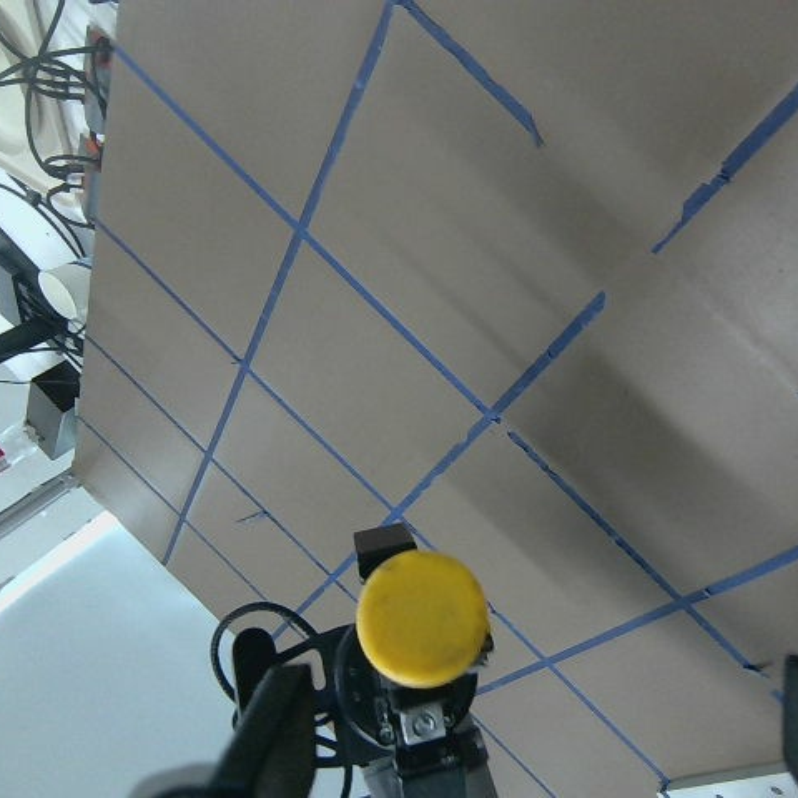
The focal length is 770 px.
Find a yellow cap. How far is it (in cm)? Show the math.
Pixel: (423, 607)
Opposite edges: (422, 551), (422, 687)
Size in the image = 687 - 551 = 136 px
Physical size ≈ 5.7 cm
Depth = focal length * physical size / size in the image = 770 * 5.7 / 136 = 32.3 cm
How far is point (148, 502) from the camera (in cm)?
128.7
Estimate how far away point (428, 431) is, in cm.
75.8
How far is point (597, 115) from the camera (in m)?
0.485
